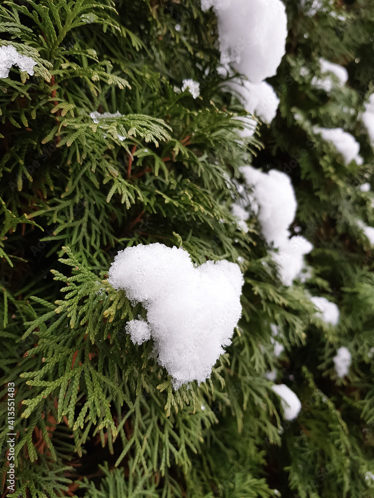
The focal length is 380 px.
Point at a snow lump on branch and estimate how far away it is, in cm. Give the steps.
Position in the image: (180, 306)
Edge pixels: (139, 245), (216, 360)
Apparent span = √((216 - 139)² + (360 - 245)²) = 138 px
Actual span ≈ 5.7 cm
Distance = focal length × actual span / apparent span = 380 × 5.7 / 138 = 15.7 cm
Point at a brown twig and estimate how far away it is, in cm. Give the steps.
Position in the image: (130, 162)
Edge pixels: (127, 179), (134, 145)
Apparent span = √((134 - 127)² + (179 - 145)²) = 35 px
Actual span ≈ 1.7 cm
Distance = focal length × actual span / apparent span = 380 × 1.7 / 35 = 18.5 cm
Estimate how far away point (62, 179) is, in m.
0.191
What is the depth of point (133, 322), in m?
0.157
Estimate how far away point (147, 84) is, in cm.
20.6
